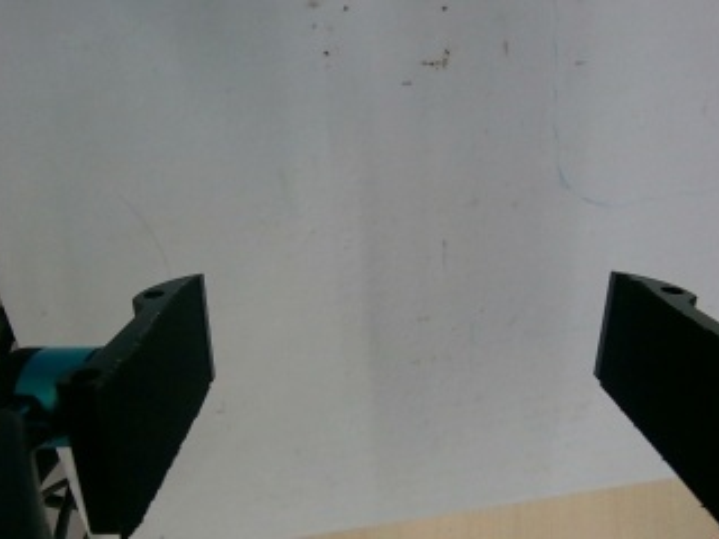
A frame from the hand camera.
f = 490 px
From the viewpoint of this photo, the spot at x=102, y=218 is 24.7cm away.
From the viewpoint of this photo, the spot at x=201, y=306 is 10.4cm away.
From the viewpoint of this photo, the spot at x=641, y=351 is 9.0cm away.
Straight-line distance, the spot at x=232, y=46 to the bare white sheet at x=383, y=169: 9.3cm.
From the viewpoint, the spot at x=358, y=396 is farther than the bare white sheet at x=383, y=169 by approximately 3.8cm.
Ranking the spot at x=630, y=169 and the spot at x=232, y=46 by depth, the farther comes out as the spot at x=630, y=169.
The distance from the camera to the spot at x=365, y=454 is 30.3cm.
